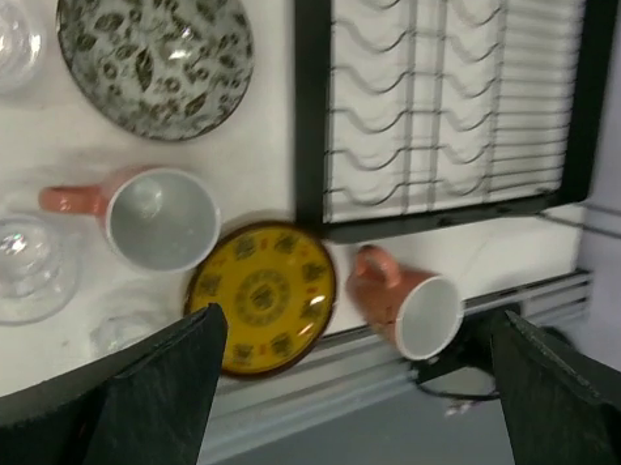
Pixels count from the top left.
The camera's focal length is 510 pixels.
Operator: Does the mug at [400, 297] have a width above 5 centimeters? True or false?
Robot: True.
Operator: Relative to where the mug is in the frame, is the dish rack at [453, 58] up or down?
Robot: Up.
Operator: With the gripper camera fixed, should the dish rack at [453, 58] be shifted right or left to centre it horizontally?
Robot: Left.
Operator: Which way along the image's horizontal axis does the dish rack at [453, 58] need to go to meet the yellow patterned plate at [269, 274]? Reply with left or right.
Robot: Left.
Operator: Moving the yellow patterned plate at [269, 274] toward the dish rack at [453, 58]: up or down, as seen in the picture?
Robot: Up.
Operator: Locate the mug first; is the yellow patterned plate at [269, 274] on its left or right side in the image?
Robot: Left.
